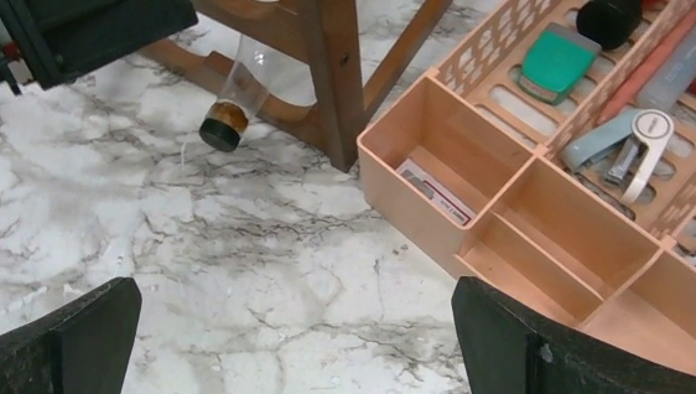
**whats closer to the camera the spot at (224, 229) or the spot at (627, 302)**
the spot at (627, 302)

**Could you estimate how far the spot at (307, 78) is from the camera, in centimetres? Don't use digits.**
forty-four centimetres

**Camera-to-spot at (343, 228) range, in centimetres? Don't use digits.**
thirty-nine centimetres

